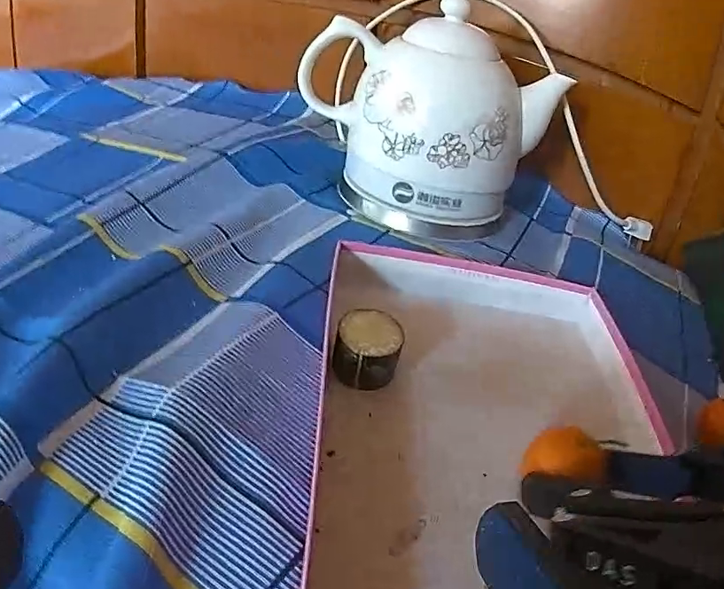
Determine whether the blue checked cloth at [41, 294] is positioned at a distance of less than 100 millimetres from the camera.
No.

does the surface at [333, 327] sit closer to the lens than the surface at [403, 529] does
No.

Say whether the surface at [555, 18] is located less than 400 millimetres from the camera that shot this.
No.

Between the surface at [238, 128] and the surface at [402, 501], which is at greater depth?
The surface at [238, 128].

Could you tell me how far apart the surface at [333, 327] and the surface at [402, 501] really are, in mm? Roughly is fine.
About 108 millimetres.

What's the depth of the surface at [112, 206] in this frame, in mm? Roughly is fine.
About 380 millimetres.

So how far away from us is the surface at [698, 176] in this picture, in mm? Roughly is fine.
About 508 millimetres.

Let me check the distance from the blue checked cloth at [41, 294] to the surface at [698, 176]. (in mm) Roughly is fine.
About 625 millimetres.

